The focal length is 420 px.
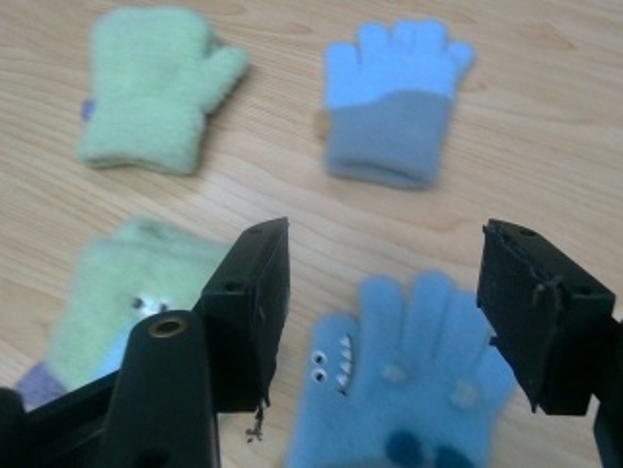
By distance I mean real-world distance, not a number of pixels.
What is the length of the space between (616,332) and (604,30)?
0.301m

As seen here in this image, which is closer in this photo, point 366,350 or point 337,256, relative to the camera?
point 366,350

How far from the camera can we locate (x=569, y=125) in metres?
0.234

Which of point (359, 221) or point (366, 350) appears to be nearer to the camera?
point (366, 350)

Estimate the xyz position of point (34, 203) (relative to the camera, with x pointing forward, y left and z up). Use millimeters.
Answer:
(221, 138, 15)

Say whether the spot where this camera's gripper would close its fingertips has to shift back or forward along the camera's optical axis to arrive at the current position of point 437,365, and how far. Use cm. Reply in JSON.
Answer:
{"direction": "forward", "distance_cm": 5.5}

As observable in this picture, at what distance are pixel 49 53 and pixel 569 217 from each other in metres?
0.316

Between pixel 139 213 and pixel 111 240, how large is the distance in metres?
0.034

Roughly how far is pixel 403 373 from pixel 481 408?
0.033 m

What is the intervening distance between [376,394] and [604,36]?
0.283 m

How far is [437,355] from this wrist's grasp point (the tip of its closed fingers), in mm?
79

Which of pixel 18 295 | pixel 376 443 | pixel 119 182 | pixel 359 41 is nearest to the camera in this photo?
pixel 376 443

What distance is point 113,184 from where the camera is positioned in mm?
225

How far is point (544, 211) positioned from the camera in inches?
8.18

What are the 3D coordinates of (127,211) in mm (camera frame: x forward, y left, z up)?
(217, 90, 11)

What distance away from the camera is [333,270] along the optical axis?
7.77 inches

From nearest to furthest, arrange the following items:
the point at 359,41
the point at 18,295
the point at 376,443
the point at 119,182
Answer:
1. the point at 376,443
2. the point at 18,295
3. the point at 119,182
4. the point at 359,41

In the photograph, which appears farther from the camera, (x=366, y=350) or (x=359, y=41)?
(x=359, y=41)

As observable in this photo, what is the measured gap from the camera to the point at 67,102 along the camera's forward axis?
252 mm

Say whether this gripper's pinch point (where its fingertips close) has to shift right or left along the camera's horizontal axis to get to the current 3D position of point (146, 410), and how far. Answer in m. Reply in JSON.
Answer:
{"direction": "left", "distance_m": 0.038}

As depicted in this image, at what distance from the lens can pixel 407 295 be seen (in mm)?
186

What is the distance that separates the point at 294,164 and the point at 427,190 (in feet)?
0.233

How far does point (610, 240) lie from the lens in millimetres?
199

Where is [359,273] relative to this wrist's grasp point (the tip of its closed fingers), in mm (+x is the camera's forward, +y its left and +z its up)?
(85, -5, -12)

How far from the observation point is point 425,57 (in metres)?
0.248

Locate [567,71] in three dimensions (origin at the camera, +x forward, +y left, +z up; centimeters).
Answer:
(25.5, -16.2, 10.3)

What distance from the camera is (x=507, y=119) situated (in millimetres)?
237
